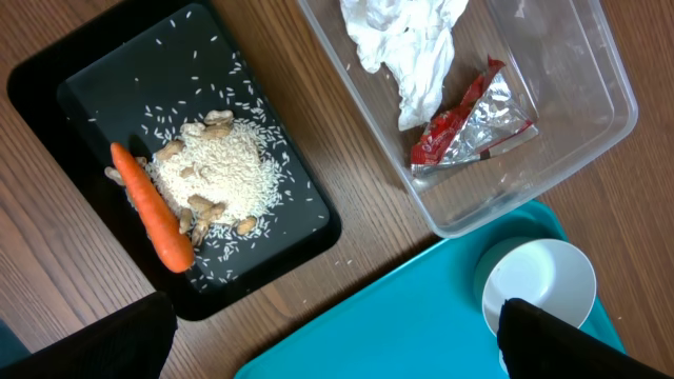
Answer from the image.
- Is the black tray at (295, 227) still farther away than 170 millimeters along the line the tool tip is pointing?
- Yep.
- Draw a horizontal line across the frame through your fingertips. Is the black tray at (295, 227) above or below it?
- Above.
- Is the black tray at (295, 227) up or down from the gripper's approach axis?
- Down.
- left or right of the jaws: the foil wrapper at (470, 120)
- Right.
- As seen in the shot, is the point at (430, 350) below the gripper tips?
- Yep.
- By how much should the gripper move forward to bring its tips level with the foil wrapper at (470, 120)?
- 23.3 centimeters.
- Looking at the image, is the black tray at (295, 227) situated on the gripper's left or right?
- Left.
